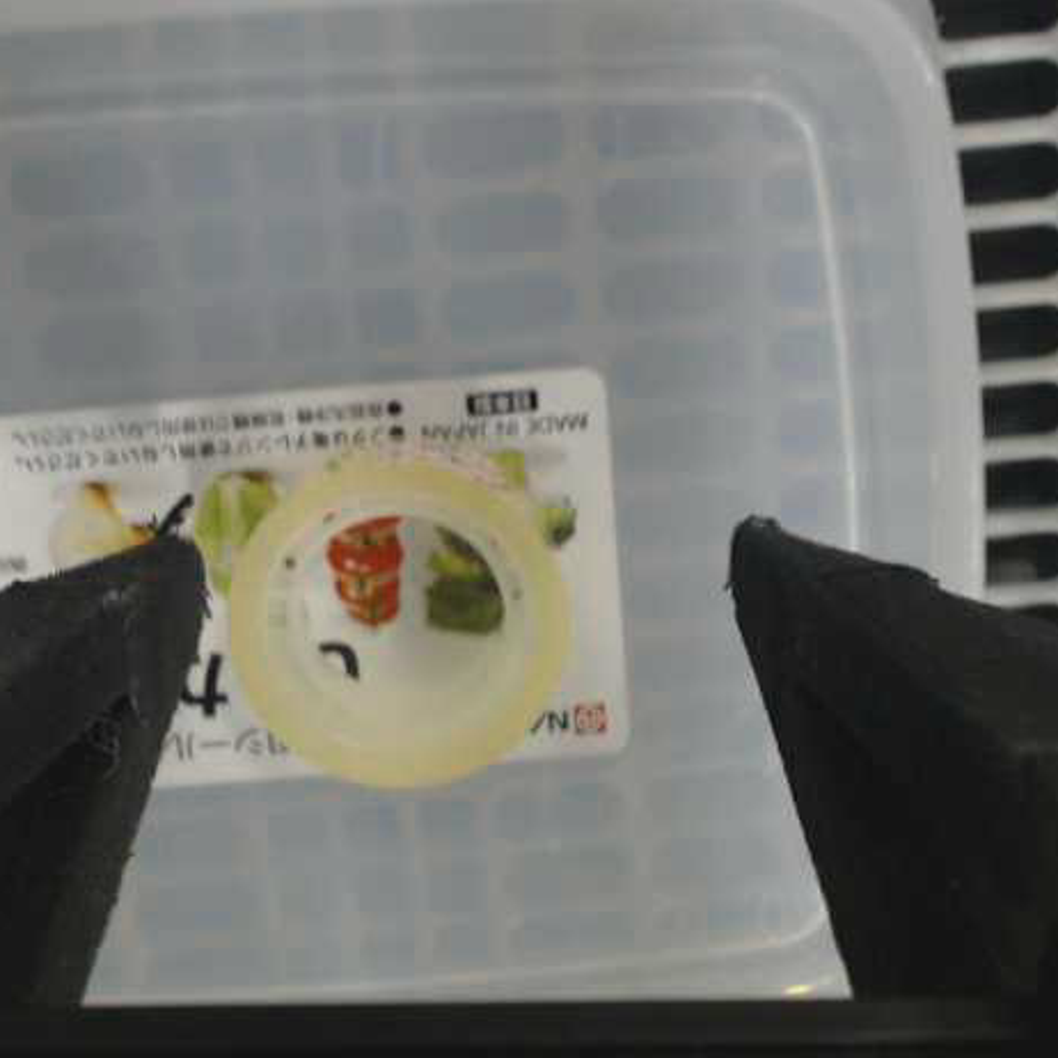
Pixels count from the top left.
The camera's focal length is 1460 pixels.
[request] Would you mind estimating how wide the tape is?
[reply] 4.3 cm
